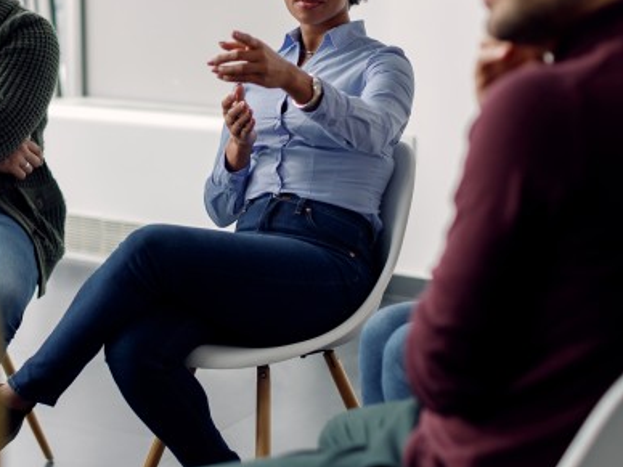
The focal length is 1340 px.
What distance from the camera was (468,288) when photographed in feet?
4.72

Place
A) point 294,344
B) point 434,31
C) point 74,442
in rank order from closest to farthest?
point 294,344 → point 74,442 → point 434,31

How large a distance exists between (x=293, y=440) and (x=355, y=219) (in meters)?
0.95

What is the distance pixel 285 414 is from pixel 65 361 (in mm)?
1239

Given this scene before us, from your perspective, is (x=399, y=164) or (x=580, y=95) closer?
(x=580, y=95)

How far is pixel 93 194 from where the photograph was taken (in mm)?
5411

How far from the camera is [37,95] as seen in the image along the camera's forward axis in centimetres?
296

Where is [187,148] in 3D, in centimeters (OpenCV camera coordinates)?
(-48, -33, 514)

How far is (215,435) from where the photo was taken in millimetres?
2635

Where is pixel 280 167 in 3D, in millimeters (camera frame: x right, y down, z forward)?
(-67, -142, 2877)

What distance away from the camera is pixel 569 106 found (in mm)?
1404

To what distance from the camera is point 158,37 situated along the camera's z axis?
560 centimetres

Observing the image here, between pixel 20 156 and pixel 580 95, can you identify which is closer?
pixel 580 95

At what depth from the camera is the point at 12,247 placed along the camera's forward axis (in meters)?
2.82

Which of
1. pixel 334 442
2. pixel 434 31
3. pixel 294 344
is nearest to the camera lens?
pixel 334 442

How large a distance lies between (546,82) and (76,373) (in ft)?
4.76

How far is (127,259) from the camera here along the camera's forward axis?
256 cm

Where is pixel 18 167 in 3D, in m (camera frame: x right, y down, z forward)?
(-0.65, -0.15, 2.94)

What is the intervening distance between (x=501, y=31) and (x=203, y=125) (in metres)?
3.55

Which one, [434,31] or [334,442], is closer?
[334,442]

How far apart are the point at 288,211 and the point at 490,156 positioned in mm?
1394

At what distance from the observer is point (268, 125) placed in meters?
2.92

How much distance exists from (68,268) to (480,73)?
12.4 feet
